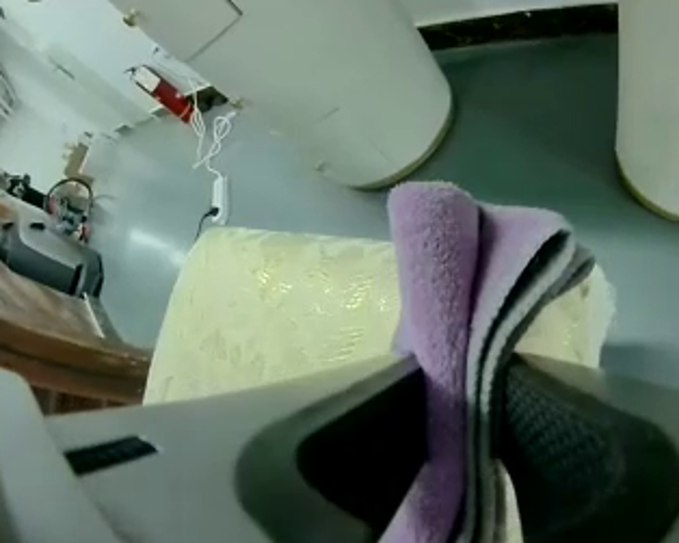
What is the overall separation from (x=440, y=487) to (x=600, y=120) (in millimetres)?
686

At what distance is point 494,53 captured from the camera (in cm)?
65.7

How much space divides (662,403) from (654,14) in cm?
32.6

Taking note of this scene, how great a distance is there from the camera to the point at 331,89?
1.677ft

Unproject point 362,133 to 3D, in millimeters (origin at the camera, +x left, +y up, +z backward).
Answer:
(-33, 263, -601)

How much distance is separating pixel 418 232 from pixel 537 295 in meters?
0.042

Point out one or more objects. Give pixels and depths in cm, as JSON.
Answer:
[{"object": "seat", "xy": [275, 310], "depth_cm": 20.8}, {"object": "cloth", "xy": [453, 353], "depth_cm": 9.7}]

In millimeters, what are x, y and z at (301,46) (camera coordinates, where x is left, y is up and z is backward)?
(79, 327, -436)

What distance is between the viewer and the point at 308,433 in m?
0.070

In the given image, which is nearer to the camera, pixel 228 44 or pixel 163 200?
pixel 228 44

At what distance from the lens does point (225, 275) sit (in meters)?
0.257

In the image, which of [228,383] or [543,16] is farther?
[543,16]

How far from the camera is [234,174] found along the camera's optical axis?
1293 mm

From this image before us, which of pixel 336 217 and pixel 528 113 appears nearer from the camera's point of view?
pixel 528 113

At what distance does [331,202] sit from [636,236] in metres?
0.716

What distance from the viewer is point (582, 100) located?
1.573 feet

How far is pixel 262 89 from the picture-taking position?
19.86 inches

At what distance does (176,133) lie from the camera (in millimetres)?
2050
